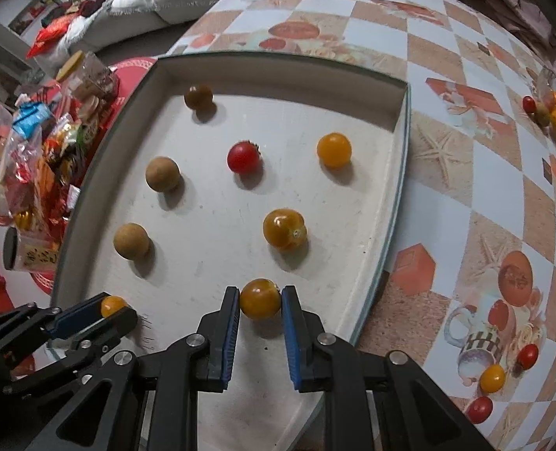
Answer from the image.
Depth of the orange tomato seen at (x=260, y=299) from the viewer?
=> 11.3 cm or so.
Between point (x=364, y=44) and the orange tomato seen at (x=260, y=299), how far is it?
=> roughly 23.8 cm
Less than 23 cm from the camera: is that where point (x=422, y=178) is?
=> yes
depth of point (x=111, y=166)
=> About 16.3 cm.
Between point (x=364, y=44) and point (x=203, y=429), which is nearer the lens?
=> The closer one is point (x=203, y=429).
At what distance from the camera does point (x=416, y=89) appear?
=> 15.4 cm.
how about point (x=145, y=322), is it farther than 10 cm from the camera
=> yes
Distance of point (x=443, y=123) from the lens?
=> Somewhere near 14.5 cm.
